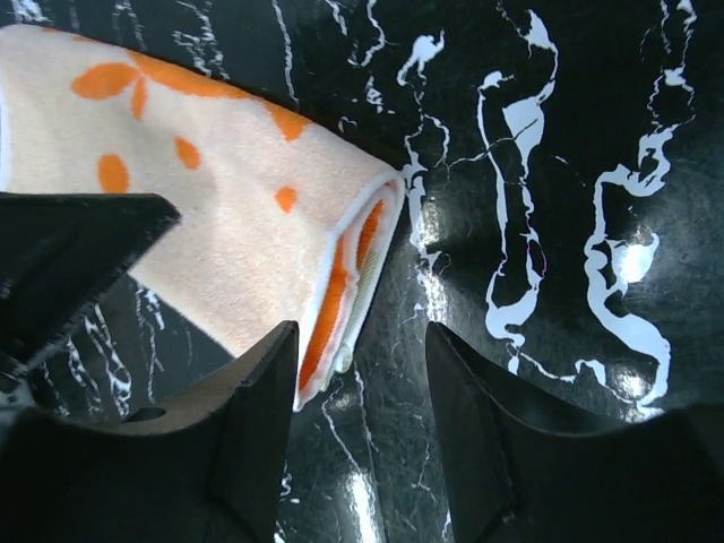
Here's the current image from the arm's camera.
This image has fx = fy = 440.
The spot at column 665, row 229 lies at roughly 14.8cm from the camera.
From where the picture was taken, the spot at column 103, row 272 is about 16.8cm away.
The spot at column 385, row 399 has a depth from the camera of 21.8cm.
